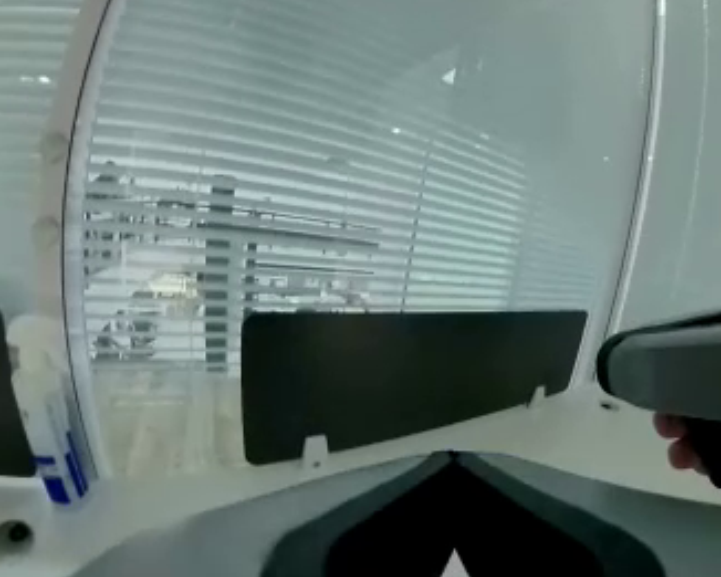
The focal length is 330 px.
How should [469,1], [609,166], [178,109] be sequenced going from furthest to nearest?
[609,166], [469,1], [178,109]

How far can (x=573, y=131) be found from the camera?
1.947ft

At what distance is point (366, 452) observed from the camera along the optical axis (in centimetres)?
53.2

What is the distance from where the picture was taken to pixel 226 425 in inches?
18.93

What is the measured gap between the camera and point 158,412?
453mm

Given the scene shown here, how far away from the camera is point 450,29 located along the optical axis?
0.452m

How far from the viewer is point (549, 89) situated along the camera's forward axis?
1.783 feet

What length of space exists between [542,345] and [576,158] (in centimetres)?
44.2

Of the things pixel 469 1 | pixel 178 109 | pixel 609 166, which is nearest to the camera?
pixel 178 109

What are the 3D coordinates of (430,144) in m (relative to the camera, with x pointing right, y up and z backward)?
(0.102, 0.229, -0.497)

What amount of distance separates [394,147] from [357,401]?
393 mm

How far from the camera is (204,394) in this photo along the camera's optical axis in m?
0.470

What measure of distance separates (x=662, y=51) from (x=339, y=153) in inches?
40.98

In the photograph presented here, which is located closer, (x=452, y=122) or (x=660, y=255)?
(x=452, y=122)

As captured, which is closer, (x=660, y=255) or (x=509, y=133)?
(x=509, y=133)

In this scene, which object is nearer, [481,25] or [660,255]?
[481,25]

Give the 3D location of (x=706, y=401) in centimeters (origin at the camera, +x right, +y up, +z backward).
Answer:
(9.7, -3.4, -6.0)

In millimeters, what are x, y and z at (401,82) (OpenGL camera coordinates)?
(48, 308, -456)

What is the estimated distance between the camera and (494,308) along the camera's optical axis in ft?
2.061

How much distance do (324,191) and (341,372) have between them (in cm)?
25.9

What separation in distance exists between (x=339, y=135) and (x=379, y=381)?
0.368 meters

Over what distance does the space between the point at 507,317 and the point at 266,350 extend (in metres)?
0.427

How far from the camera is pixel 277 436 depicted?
18.84 inches
